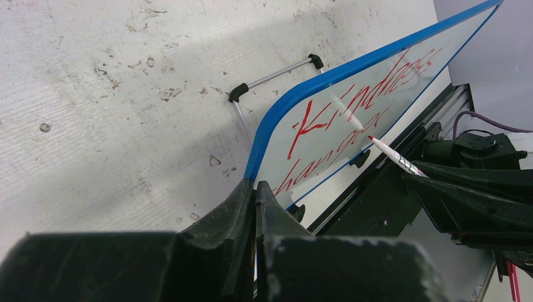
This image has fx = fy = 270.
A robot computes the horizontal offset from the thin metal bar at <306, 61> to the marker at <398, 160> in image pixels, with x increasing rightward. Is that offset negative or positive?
positive

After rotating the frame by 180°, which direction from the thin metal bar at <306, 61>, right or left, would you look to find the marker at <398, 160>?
left

